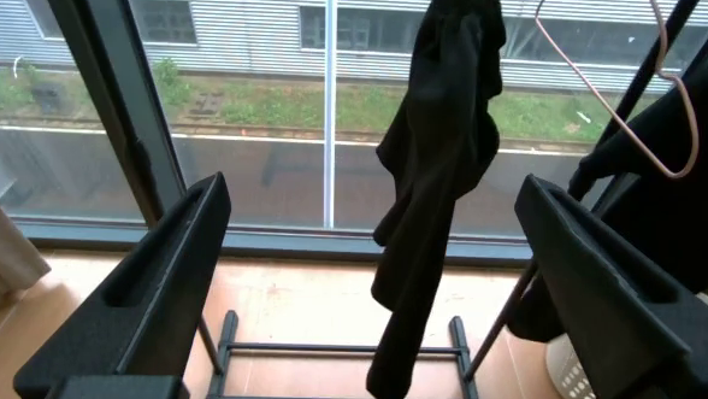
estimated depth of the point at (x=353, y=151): 1122 mm.
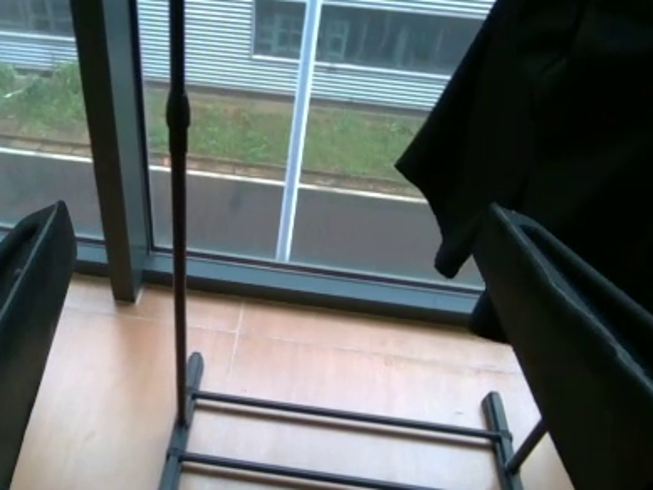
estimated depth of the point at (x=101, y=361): 1298 mm.
